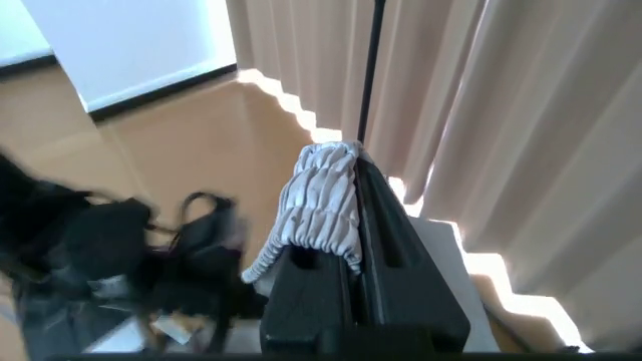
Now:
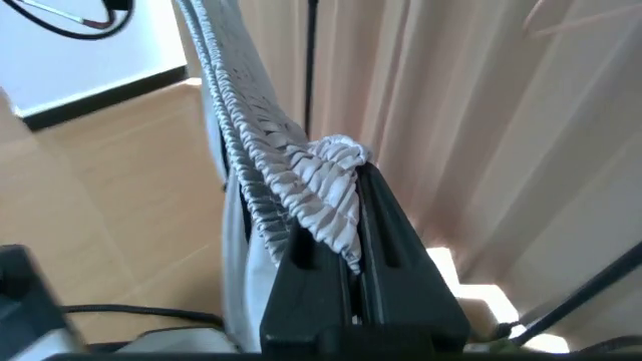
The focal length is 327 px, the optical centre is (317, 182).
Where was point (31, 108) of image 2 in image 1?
[97, 104]
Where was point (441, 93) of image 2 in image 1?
[514, 99]
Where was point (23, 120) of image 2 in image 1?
[89, 115]
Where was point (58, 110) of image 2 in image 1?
[120, 105]
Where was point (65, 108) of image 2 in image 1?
[126, 103]
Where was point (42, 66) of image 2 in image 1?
[108, 64]
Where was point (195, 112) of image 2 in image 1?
[245, 110]
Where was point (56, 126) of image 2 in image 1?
[118, 120]
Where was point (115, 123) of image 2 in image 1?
[171, 119]
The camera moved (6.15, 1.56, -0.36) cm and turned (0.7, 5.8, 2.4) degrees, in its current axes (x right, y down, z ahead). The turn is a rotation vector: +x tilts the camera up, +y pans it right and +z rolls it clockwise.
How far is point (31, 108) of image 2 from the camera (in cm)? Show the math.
In image 1: (97, 104)
Lens distortion: small
Without the rotation = (97, 104) rotated by (-0.7, -5.8, -2.4) degrees = (43, 113)
Parallax in x = 43 - 31 = 12 px
Pixels from centre = 43 - 317 = -274 px
Depth = (focal length * move right - pixels from centre * move ahead) / parallax = (327 * 6.15 - (-274) * (-0.36)) / 12 = (2011.05 - 98.64) / 12 = 1912.41 / 12 = 159.4 cm
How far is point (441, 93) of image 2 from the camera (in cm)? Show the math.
In image 1: (514, 99)
Lens distortion: small
Without the rotation = (514, 99) rotated by (-0.7, -5.8, -2.4) degrees = (468, 100)
Parallax in x = 468 - 441 = 27 px
Pixels from centre = 468 - 317 = 151 px
Depth = (focal length * move right - pixels from centre * move ahead) / parallax = (327 * 6.15 - 151 * (-0.36)) / 27 = (2011.05 - (-54.36)) / 27 = 2065.41 / 27 = 76.5 cm
